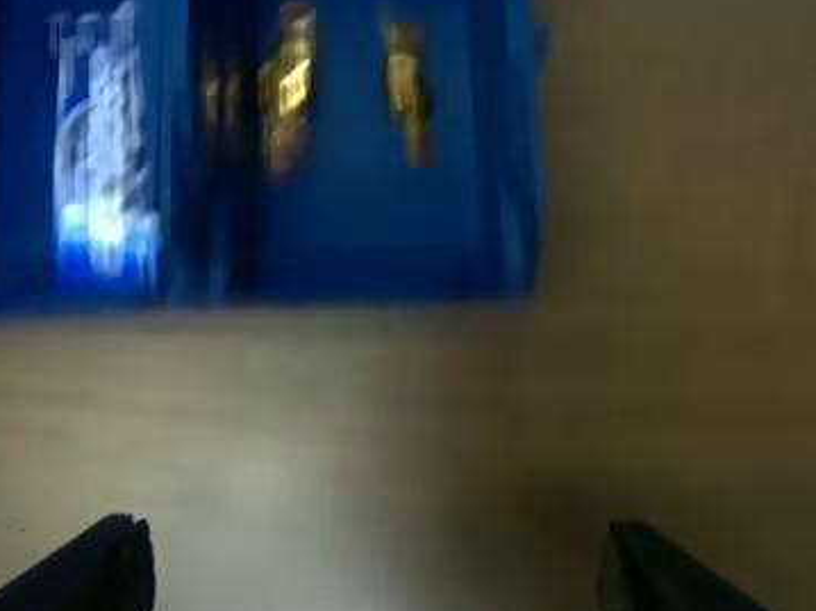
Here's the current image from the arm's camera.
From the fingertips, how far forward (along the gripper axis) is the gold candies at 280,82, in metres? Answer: 0.21 m.
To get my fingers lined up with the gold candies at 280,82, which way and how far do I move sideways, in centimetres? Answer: 4 cm left.
